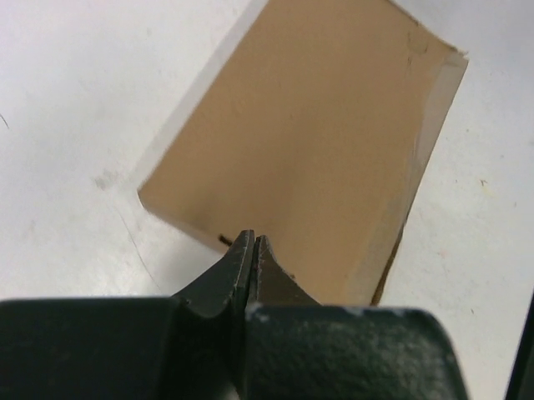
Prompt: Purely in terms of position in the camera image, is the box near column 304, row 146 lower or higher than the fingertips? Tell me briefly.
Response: In the camera image, the box near column 304, row 146 appears higher than the fingertips.

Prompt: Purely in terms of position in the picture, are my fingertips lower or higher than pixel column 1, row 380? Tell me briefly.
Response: The fingertips are higher in the picture.

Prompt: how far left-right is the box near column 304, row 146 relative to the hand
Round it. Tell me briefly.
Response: 3 centimeters to the right, approximately.

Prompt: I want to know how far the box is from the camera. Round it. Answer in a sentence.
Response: It's about 26 centimeters away.

